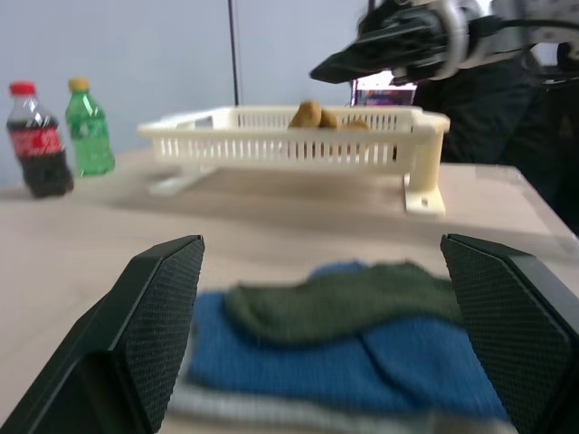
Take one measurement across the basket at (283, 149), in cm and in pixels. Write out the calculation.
Actual size ≈ 35.3 cm
Opposite edges: (152, 140), (439, 161)
Apparent size = √((439 − 152)² + (161 − 140)²) = 288 px
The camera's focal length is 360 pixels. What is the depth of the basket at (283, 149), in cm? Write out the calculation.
Depth = focal length × actual size / apparent size = 360 × 35.3 / 288 = 44.1 cm
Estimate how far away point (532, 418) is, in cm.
6.4
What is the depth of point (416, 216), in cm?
36.3
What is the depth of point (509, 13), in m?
0.284
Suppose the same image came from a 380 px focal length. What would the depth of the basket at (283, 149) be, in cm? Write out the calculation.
Depth = focal length × actual size / apparent size = 380 × 35.3 / 288 = 46.6 cm
